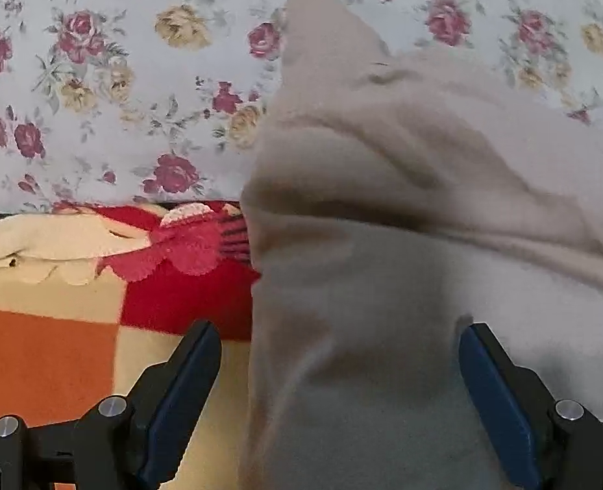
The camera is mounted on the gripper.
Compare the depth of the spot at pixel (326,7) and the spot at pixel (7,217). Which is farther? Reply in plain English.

The spot at pixel (7,217), by depth.

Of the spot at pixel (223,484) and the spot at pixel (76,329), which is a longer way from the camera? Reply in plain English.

The spot at pixel (76,329) sits farther back.

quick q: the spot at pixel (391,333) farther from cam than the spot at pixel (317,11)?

no

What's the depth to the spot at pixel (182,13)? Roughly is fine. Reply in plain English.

About 172mm.

